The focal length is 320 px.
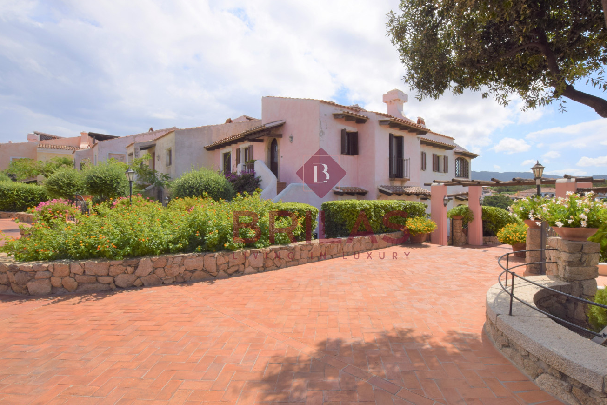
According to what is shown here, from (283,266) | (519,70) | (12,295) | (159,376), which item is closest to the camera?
(159,376)

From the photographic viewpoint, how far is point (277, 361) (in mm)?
3805

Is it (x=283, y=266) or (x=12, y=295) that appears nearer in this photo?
(x=12, y=295)

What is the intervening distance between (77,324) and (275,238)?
16.0 ft

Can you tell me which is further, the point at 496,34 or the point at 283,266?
the point at 283,266

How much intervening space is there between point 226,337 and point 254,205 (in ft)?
16.7

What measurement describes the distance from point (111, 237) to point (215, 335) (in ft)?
13.6

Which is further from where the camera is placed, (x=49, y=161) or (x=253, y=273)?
(x=49, y=161)

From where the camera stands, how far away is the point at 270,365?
3.72m

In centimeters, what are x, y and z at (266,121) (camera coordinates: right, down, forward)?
(-211, -469, 1872)

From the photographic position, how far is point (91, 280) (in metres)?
6.80

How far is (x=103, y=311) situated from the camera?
5.60 m

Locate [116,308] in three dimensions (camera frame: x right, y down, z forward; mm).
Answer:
(-3212, 1832, 5733)

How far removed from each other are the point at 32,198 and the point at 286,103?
61.8 feet

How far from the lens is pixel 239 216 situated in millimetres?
8646

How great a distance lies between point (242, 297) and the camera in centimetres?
631

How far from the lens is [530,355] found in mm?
3248

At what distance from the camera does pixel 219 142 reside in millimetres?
20801

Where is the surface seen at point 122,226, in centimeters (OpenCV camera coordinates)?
(-404, 55, 744)

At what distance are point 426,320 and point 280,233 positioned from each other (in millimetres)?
5069

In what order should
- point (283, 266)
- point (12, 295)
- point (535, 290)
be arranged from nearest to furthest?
point (535, 290), point (12, 295), point (283, 266)

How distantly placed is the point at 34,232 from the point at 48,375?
5156 mm

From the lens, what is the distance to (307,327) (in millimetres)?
4812
